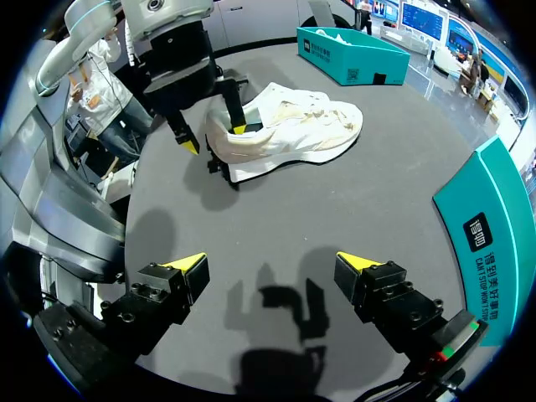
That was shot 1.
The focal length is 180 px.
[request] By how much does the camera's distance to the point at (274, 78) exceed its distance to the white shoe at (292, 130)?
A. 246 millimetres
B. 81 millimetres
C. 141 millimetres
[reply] A.
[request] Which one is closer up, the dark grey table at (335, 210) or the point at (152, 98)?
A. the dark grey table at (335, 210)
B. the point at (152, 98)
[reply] B.
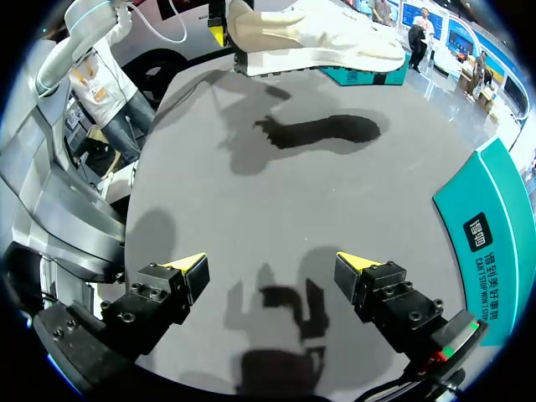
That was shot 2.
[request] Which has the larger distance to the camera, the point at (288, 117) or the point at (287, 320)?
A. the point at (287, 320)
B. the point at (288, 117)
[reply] B.
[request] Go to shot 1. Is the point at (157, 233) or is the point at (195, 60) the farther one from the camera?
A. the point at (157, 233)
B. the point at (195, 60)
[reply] A.
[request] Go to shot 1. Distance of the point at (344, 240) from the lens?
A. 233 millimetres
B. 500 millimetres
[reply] A.
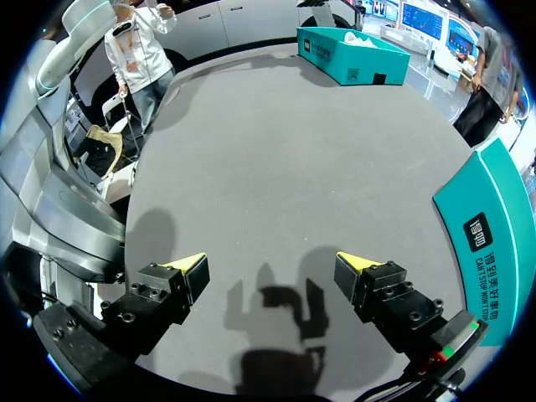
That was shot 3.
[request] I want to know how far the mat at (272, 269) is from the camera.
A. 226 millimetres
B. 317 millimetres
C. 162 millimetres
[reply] A.
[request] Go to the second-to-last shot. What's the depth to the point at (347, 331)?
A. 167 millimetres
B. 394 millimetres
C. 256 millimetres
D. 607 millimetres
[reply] A.
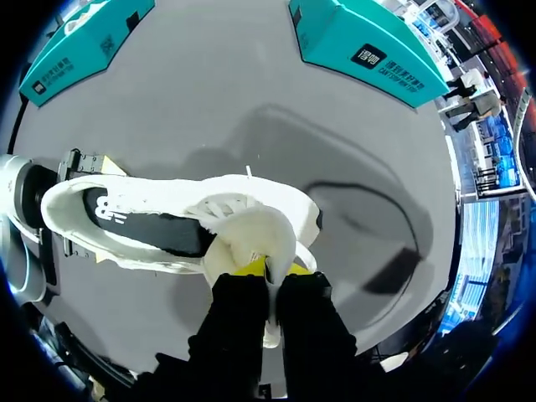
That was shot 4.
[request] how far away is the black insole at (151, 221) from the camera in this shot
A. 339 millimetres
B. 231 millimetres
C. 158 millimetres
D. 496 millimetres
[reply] C.
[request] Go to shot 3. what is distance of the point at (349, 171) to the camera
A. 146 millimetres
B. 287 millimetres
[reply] B.
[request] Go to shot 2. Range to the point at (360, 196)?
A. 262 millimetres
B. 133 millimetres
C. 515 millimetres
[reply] A.
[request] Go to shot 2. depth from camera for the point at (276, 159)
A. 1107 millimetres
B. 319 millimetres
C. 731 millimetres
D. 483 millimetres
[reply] B.
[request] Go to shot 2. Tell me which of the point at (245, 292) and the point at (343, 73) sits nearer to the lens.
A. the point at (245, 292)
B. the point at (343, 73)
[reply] A.
